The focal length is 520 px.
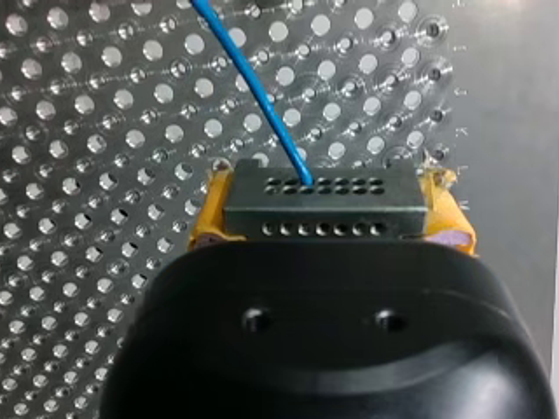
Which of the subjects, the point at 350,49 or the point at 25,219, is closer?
the point at 350,49

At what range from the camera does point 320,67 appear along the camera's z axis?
0.252 m

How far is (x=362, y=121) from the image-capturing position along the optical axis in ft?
0.855

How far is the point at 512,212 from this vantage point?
0.274 metres

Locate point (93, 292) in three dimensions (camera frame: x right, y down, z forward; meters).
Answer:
(-0.107, 0.048, 0.308)

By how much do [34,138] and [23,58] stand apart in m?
0.040

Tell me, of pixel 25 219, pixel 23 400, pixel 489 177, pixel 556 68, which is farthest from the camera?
pixel 23 400

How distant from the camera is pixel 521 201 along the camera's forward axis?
10.70 inches

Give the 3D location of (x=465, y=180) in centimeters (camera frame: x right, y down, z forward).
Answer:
(9.7, -1.5, 26.9)

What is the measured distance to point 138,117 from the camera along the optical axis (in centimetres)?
26.7

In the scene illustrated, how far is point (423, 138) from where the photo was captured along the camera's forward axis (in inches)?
10.34

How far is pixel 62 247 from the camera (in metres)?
0.297

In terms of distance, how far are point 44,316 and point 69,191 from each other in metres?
0.083

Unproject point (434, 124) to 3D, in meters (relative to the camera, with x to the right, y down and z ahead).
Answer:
(0.077, -0.042, 0.259)

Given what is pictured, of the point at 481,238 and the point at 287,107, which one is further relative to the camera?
the point at 481,238

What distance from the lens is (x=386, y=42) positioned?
247 millimetres

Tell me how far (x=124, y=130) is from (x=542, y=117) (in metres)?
0.209

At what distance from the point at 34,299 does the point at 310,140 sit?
185 mm

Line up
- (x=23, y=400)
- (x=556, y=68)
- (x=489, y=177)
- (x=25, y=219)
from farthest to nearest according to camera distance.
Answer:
(x=23, y=400) > (x=25, y=219) > (x=489, y=177) > (x=556, y=68)

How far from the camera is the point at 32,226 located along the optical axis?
0.294 m

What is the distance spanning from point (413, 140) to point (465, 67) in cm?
4.2

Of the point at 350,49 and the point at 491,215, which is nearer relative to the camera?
the point at 350,49

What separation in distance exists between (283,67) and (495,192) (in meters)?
0.128
